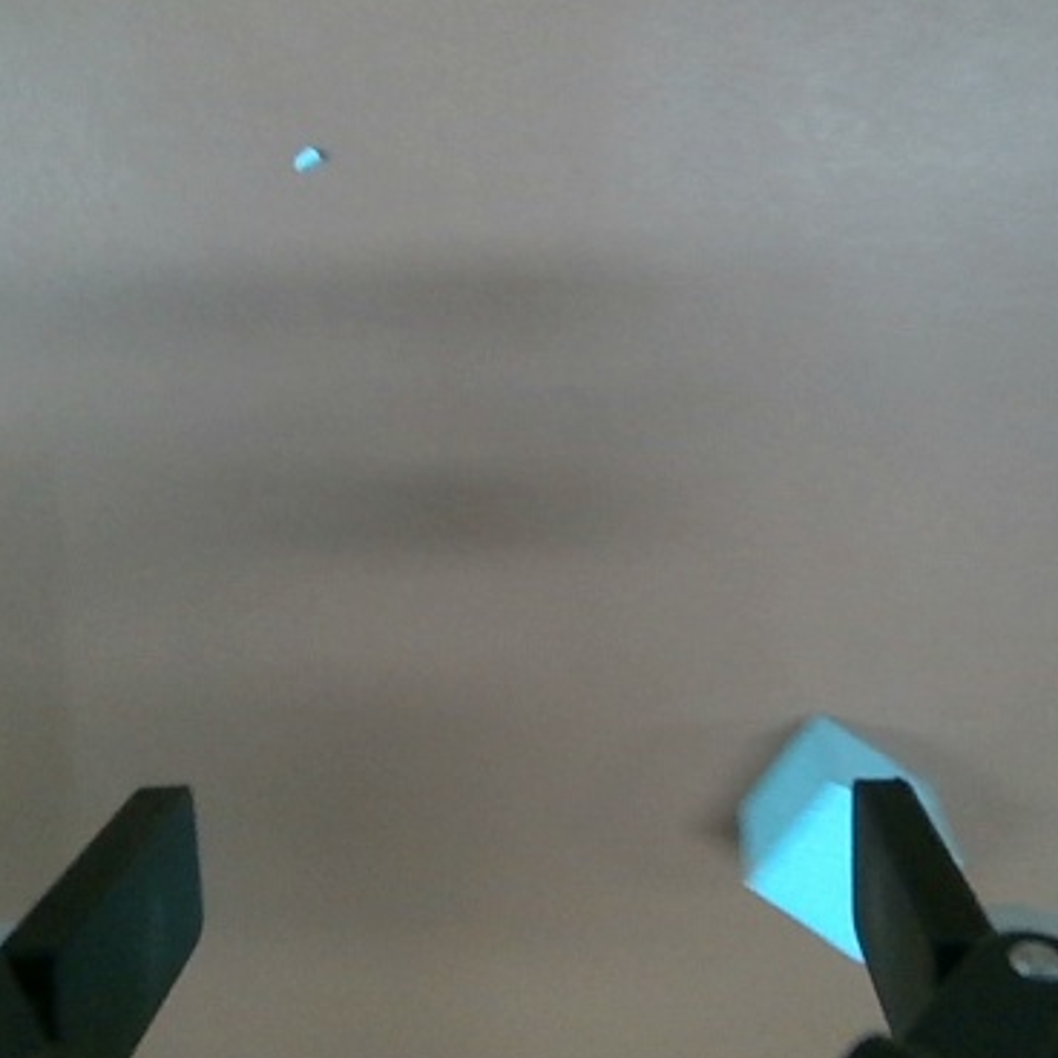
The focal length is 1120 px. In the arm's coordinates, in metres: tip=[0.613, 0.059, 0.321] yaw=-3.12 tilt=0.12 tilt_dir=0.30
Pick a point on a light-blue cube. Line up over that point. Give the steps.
Light-blue cube: pixel (797, 815)
Going straight down, the gripper lands at: (657, 417)
Gap right in the picture ≈ 0.058 m
Gap up in the picture ≈ -0.152 m
Picture right, in the arm's axes = (cos(yaw), sin(yaw)) = (cos(-3.12), sin(-3.12)) = (-1.000, -0.022)
Picture up, in the arm's axes = (-sin(yaw), cos(yaw)) = (0.022, -1.000)
Move = gap right × picture right + gap up × picture up = 0.058 × (-1.000, -0.022) + (-0.152) × (0.022, -1.000) = (-0.061, 0.151) m
Goal = tip + move = (0.613, 0.059) + (-0.061, 0.151) = (0.552, 0.210) m
Length of the move = √((-0.061)² + 0.151²) = 0.163 m
Lined up before moving (within 0.02 m)? 0.163 ≥ 0.02, so no
